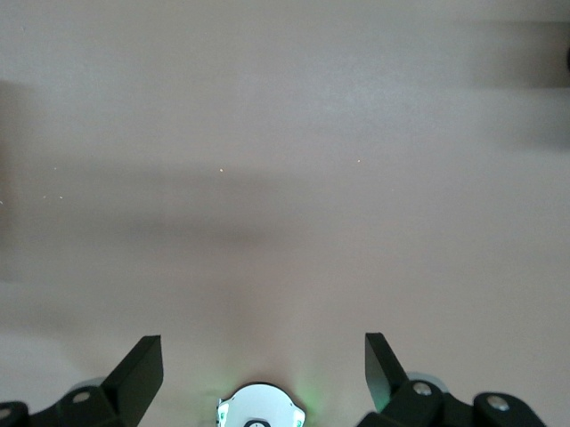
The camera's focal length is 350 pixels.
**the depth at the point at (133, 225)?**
about 66.2 cm

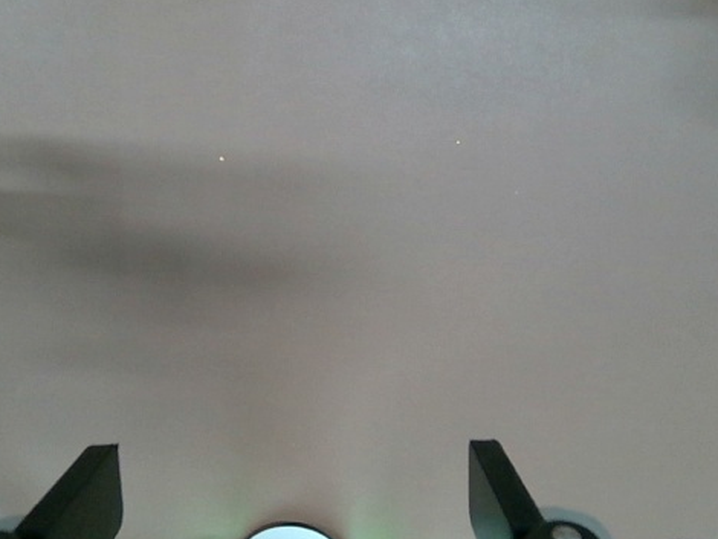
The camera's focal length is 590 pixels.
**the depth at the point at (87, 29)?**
about 57.3 cm

